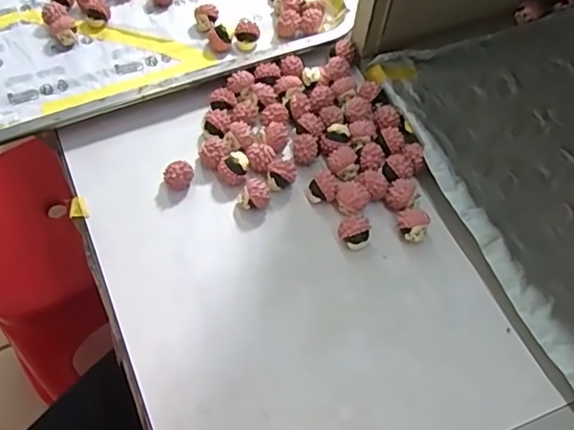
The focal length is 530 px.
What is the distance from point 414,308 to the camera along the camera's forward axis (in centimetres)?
33.4

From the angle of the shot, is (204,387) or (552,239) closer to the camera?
(204,387)

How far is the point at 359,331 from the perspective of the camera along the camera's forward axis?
0.322 m

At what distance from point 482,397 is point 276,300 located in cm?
12.7

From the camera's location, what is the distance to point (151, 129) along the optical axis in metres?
0.401

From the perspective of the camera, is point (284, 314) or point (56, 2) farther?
point (56, 2)

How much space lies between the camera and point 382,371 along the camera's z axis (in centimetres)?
31.1

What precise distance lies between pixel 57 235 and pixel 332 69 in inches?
19.44

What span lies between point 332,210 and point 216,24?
195mm

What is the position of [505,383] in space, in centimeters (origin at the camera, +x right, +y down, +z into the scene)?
(12.2, 9.6, 31.3)

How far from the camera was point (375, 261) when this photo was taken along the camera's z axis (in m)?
0.349

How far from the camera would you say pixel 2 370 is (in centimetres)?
108.7

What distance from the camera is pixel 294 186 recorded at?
14.72 inches

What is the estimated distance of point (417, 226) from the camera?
13.62 inches

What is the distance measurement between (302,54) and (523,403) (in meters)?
0.286

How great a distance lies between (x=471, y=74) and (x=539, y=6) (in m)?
0.090

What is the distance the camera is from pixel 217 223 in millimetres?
355

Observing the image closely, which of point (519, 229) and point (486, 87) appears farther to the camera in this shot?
point (486, 87)

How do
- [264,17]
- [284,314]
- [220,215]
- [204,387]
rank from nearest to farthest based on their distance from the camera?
[204,387], [284,314], [220,215], [264,17]

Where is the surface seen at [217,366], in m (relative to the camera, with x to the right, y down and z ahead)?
(-0.041, 0.088, 0.302)

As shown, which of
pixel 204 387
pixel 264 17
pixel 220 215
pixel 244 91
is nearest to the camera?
pixel 204 387

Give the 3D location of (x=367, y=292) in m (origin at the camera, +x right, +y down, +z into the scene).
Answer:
(0.049, 0.049, 0.337)

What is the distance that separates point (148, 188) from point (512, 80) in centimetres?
28.7
